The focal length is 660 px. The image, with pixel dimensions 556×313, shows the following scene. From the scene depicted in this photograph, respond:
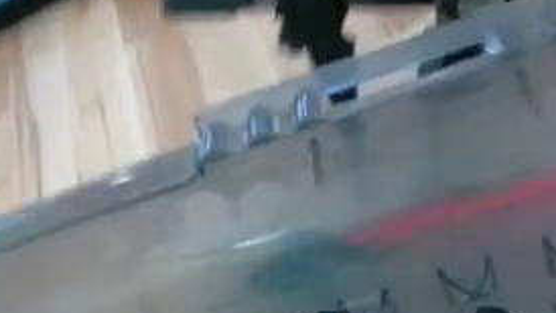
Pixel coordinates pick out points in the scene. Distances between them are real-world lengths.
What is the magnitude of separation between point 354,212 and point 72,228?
5.7 cm

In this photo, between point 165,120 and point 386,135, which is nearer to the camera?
point 386,135

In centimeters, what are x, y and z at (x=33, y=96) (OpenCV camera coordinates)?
(-16.5, -3.9, 47.6)

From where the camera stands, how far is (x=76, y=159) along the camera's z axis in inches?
16.24

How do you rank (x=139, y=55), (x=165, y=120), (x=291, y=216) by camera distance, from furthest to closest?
(x=139, y=55) → (x=165, y=120) → (x=291, y=216)

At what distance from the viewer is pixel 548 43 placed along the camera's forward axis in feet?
0.401

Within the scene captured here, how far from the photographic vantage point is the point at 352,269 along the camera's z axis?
0.384ft

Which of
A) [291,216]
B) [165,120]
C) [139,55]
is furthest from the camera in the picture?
[139,55]

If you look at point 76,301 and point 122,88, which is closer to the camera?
point 76,301

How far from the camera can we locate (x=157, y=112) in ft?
1.346

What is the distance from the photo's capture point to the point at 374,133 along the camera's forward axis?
0.123m

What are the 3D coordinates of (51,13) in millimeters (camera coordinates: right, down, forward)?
(-172, -108, 544)

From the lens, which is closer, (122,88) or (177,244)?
(177,244)

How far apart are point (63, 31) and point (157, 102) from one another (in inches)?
5.60

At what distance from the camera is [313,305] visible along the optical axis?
0.121m

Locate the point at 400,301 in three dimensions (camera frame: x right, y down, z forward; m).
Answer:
(0.023, 0.027, 0.120)

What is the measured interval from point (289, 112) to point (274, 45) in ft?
0.932

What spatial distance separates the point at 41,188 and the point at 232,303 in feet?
1.035

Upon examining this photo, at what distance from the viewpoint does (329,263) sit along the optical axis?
116mm

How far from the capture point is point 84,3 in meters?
0.534

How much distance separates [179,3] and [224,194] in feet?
0.498

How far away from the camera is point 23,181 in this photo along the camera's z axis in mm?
417

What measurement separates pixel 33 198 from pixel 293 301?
1.043ft
